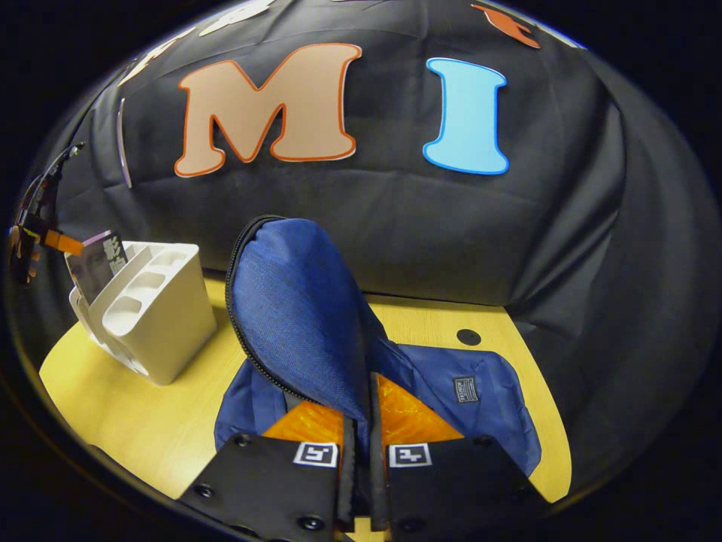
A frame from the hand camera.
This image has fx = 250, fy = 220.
Of the spot at x=299, y=165 and the spot at x=372, y=264, the camera is closer to the spot at x=299, y=165.
The distance from the camera to the spot at x=534, y=273 is 46.8 centimeters.
Depth-wise, of the spot at x=185, y=368 and the spot at x=223, y=222, the nearer is the spot at x=185, y=368.
The distance separating the spot at x=534, y=273 and the spot at x=299, y=165 is roughly 57.3 centimeters.
The distance separating the spot at x=372, y=264 and the spot at x=185, y=368 is roughly 43.6 centimeters.
The spot at x=332, y=225 lies at roughly 45.1 centimeters from the camera.
The actual distance between the spot at x=223, y=222 and the spot at x=399, y=219 is close to 37.3 centimeters.
